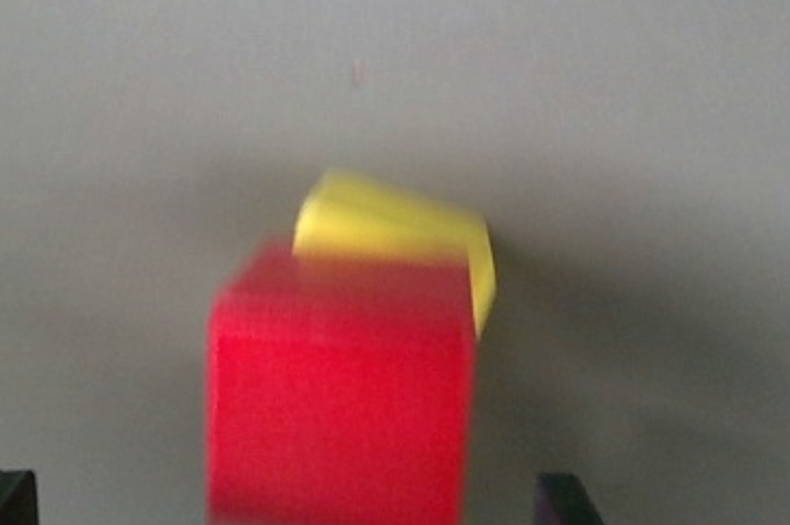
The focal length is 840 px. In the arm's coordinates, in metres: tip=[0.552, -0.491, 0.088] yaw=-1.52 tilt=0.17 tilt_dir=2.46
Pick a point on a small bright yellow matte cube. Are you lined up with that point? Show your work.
Small bright yellow matte cube: pixel (357, 213)
Where the gripper would land: (289, 489)
Gap right in the image ≈ 0.008 m
Gap up in the image ≈ 0.039 m
Image right, in the arm's axes = (cos(yaw), sin(yaw)) = (cos(-1.52), sin(-1.52)) = (0.051, -0.999)
Image up, in the arm's axes = (-sin(yaw), cos(yaw)) = (0.999, 0.051)
Move = gap right × image right + gap up × image up = 0.008 × (0.051, -0.999) + 0.039 × (0.999, 0.051) = (0.039, -0.006) m
Target = tip + move = (0.552, -0.491) + (0.039, -0.006) = (0.591, -0.497) m
Distance to move = √(0.039² + (-0.006)²) = 0.039 m
Lined up (within 0.02 m)? 0.039 ≥ 0.02, so no
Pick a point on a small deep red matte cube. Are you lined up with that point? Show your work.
Small deep red matte cube: pixel (341, 354)
Where the gripper would land: (289, 489)
Gap right in the image ≈ 0.010 m
Gap up in the image ≈ 0.029 m
Image right, in the arm's axes = (cos(yaw), sin(yaw)) = (cos(-1.52), sin(-1.52)) = (0.051, -0.999)
Image up, in the arm's axes = (-sin(yaw), cos(yaw)) = (0.999, 0.051)
Move = gap right × image right + gap up × image up = 0.010 × (0.051, -0.999) + 0.029 × (0.999, 0.051) = (0.029, -0.009) m
Target = tip + move = (0.552, -0.491) + (0.029, -0.009) = (0.581, -0.500) m
Distance to move = √(0.029² + (-0.009)²) = 0.030 m
Lined up (within 0.02 m)? 0.030 ≥ 0.02, so no
